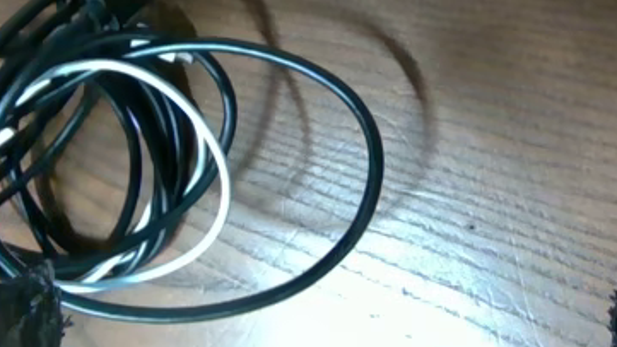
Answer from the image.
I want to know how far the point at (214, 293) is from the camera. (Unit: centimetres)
22.3
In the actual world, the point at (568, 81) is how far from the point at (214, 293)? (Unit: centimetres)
14.9
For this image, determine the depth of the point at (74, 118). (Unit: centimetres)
22.9
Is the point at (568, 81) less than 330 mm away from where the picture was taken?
yes
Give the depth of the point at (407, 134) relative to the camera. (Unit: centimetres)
18.1
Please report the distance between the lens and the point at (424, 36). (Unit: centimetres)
17.4
